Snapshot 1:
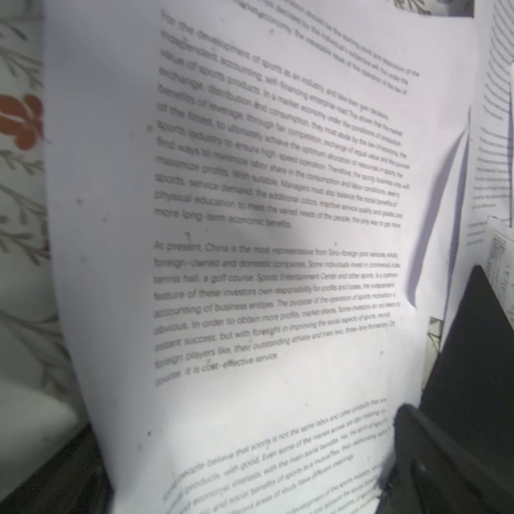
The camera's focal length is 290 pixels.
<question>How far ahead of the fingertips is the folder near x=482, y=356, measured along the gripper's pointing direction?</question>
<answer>It's 116 millimeters.</answer>
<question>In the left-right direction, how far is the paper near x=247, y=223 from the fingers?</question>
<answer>3 millimeters to the left to line up with the paper near x=247, y=223.</answer>
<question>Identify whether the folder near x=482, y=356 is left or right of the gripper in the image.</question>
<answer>Going by the photo, right.</answer>
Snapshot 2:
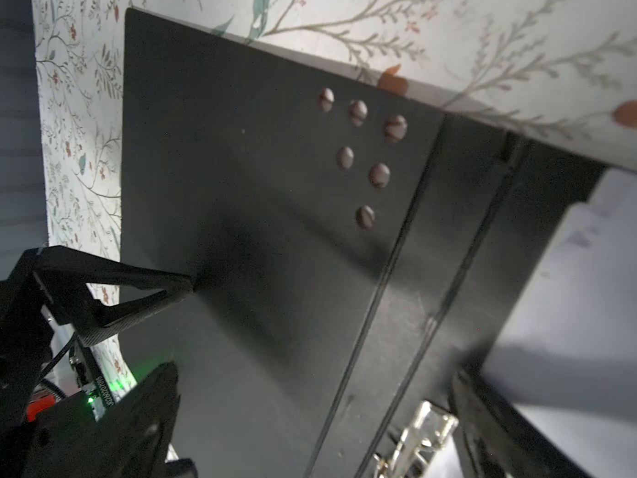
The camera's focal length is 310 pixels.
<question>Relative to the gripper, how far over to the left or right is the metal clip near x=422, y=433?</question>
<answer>37 millimeters to the right, more or less.</answer>
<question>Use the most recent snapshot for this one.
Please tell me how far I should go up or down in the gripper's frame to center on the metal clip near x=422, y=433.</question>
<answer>Move 21 millimeters down.</answer>
